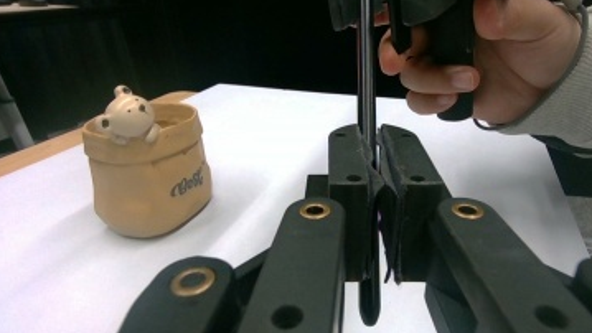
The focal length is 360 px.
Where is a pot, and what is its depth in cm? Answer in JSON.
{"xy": [147, 172], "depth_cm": 23.5}
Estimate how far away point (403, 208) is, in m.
0.08
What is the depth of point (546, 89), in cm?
22.7
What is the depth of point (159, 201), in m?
0.24
